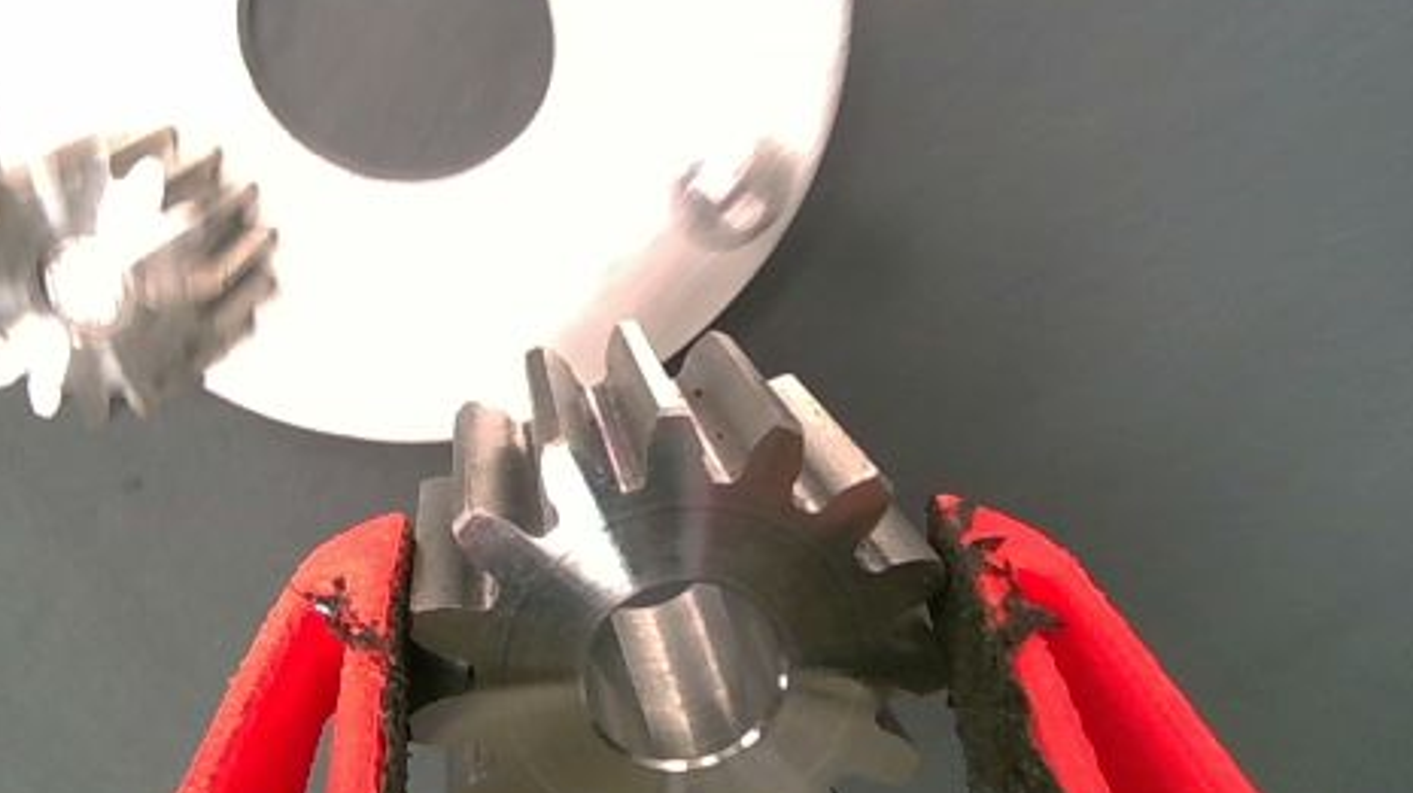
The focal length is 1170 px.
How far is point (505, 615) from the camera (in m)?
0.08
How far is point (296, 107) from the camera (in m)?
0.19
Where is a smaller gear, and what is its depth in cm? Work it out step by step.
Location: (110, 274)
Opposite edges: (62, 147), (158, 399)
Size in the image = sqrt((158 - 62)**2 + (399 - 147)**2) = 270 px
True size ~ 3.9 cm
Distance from the camera = focal length * true size / size in the image = 1170 * 3.9 / 270 = 16.9 cm
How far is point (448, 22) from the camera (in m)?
0.19
